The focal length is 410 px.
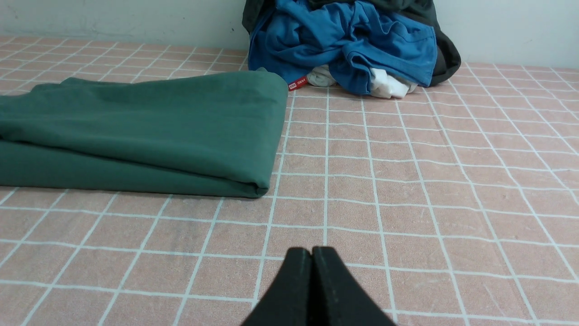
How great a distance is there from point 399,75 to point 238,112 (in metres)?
0.244

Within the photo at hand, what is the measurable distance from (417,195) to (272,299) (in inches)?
12.80

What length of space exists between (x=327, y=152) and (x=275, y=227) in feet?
0.439

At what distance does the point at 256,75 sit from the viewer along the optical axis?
0.504 m

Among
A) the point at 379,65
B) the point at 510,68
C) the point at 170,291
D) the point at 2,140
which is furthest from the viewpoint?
the point at 510,68

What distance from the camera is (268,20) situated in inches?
23.36

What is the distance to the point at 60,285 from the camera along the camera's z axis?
11.37 inches

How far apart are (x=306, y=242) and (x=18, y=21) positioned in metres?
0.751

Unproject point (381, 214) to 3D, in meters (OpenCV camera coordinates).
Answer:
(0.074, 0.039, 0.363)

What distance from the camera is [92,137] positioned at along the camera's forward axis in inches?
15.32

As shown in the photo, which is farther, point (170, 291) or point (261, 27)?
point (261, 27)

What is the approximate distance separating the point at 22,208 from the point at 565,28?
2.624ft

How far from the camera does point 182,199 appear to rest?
1.223 ft

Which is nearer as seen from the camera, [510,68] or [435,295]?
[435,295]

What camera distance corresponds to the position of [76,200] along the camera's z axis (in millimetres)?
367

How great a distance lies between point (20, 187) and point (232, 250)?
220mm

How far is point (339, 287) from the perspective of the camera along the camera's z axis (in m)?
0.090

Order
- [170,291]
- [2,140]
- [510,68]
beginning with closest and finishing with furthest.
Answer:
1. [170,291]
2. [2,140]
3. [510,68]

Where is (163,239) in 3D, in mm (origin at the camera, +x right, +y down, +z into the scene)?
(-107, 55, 329)

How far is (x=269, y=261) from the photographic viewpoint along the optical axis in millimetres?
313

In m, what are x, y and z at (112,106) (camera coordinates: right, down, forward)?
(-0.216, -0.075, 0.479)

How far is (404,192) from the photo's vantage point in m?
0.393

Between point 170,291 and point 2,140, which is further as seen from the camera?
point 2,140
